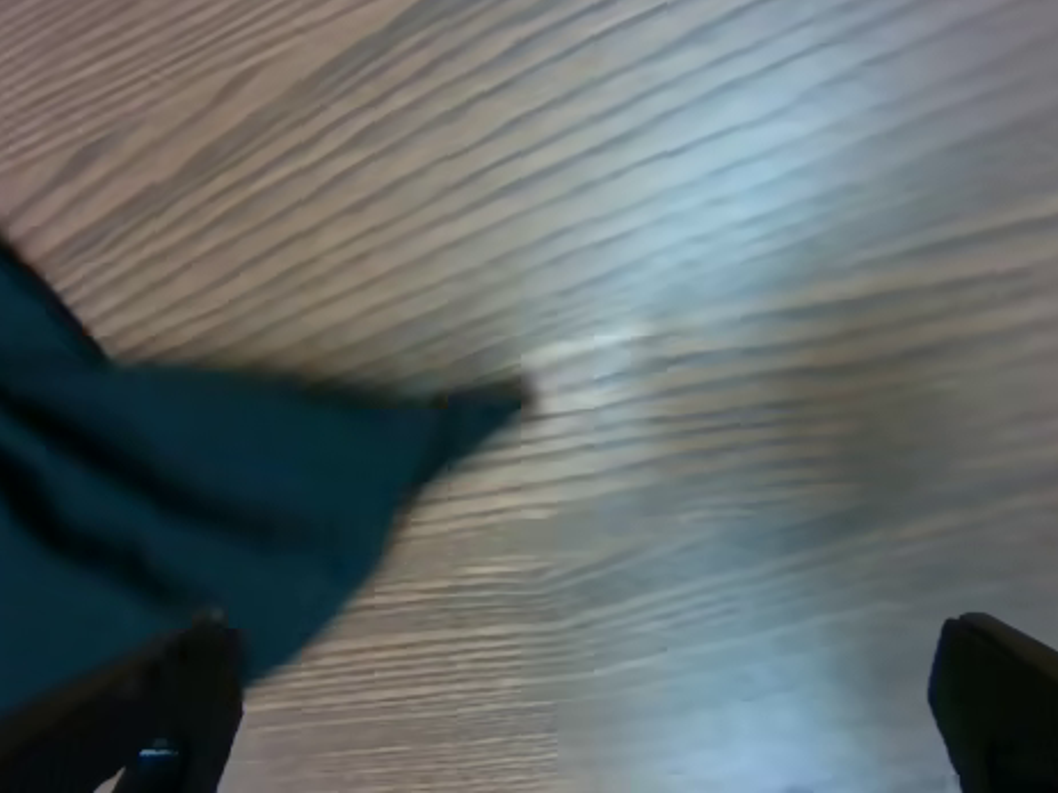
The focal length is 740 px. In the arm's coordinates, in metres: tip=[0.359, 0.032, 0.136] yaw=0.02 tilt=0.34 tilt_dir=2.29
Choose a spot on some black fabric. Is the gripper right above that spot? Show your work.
Black fabric: at (103, 497)
Going straight down, the gripper lands at: (691, 413)
Gap right in the picture ≈ -0.234 m
Gap up in the picture ≈ -0.049 m
Picture right, in the arm's axes = (cos(yaw), sin(yaw)) = (cos(0.02), sin(0.02)) = (1.000, 0.020)
Picture up, in the arm's axes = (-sin(yaw), cos(yaw)) = (-0.020, 1.000)
Move = gap right · picture right + gap up · picture up = -0.234 · (1.000, 0.020) + (-0.049) · (-0.020, 1.000) = (-0.233, -0.054) m
New position = tip + move = (0.359, 0.032) + (-0.233, -0.054) = (0.126, -0.022) m
Distance to move = √((-0.233)² + (-0.054)²) = 0.239 m
Lined up (within 0.02 m)? 0.239 ≥ 0.02, so no
